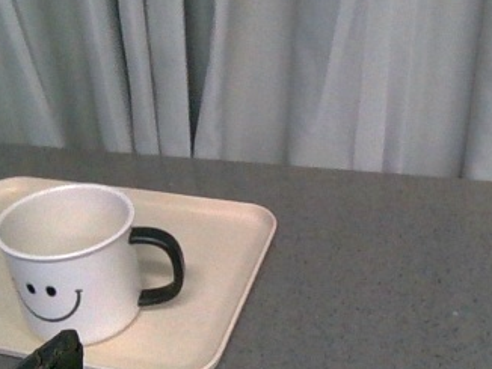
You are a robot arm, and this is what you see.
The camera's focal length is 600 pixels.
What's the distance between the gripper's fingertips and the mug located at 74,259? Round it. Answer in a sentence. Right now, the mug located at 74,259 is 0.32 m from the gripper tips.
